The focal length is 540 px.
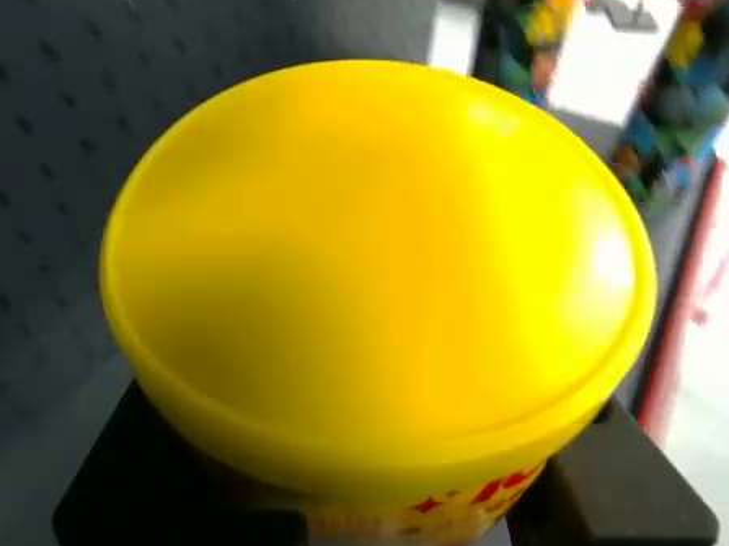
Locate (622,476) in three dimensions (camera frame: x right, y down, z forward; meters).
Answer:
(0.036, 0.029, 0.078)

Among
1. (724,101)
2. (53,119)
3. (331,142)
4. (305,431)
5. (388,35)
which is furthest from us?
(388,35)

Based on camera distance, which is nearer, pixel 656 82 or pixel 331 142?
pixel 331 142

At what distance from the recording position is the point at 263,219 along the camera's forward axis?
0.07m

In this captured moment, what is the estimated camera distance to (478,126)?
0.08 meters

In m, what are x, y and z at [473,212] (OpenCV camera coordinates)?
(0.014, -0.008, 0.071)

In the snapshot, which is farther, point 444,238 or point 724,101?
point 724,101

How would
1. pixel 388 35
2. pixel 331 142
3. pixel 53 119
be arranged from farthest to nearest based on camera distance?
pixel 388 35 > pixel 53 119 > pixel 331 142

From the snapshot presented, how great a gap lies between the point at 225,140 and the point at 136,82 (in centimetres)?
26.9

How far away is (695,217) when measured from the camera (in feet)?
1.49

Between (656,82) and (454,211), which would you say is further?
(656,82)

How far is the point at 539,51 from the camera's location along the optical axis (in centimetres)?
41.3

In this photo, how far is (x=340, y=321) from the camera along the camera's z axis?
0.06m

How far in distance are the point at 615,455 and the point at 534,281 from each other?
0.110 feet

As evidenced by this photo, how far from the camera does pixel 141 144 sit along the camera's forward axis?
0.32 meters

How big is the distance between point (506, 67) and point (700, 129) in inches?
5.66

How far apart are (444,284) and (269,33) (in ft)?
1.24

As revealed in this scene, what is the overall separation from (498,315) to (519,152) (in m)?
0.03

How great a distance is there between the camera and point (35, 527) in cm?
26.3

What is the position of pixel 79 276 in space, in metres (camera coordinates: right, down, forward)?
(-0.177, 0.002, 0.312)

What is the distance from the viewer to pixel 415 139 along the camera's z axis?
0.256 feet

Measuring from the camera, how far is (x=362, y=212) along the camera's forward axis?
6.9 cm

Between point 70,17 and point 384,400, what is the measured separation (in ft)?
0.93
